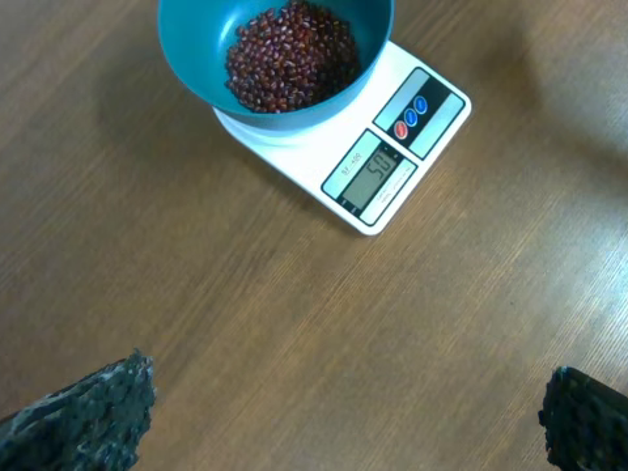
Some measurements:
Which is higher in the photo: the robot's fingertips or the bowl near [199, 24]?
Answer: the bowl near [199, 24]
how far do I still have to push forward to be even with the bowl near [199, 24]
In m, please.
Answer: 0.302 metres
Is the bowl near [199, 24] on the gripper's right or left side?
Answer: left
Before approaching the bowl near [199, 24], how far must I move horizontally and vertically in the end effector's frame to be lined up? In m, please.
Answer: 0.123 metres left and 0.076 metres up
